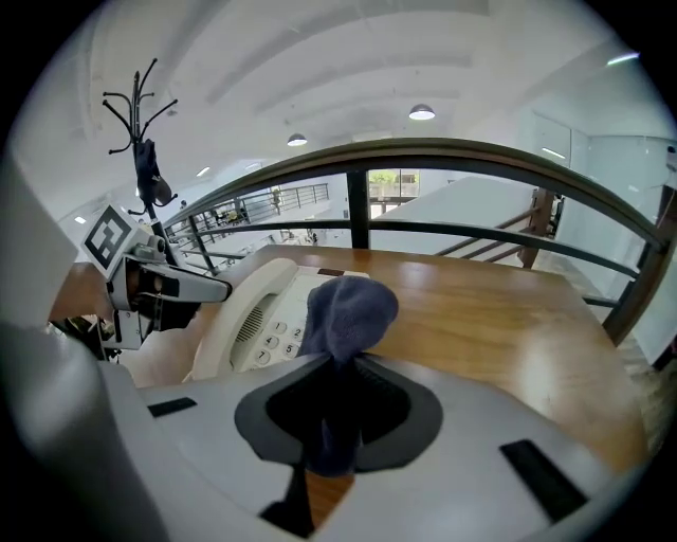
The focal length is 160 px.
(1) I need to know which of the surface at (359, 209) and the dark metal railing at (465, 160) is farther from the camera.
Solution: The surface at (359, 209).
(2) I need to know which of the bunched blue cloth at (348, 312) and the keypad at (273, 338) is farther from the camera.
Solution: The keypad.
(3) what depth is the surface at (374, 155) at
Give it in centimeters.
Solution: 37.1 centimeters, roughly.
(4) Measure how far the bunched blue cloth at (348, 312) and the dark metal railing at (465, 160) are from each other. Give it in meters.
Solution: The distance is about 0.480 meters.
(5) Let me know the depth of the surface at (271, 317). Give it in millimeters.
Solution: Maybe 184 millimeters.
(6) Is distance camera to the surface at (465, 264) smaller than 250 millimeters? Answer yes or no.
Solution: no
